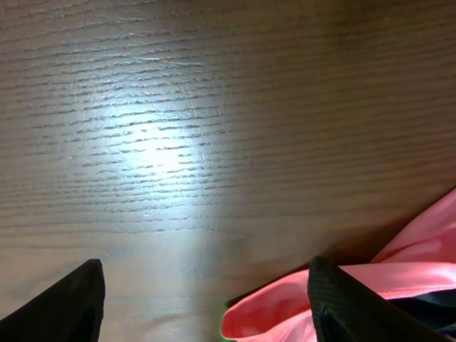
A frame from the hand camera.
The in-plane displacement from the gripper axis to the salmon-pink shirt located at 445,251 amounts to 14.5 cm right and 5.0 cm down.
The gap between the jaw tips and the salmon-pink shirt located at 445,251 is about 17.1 cm.
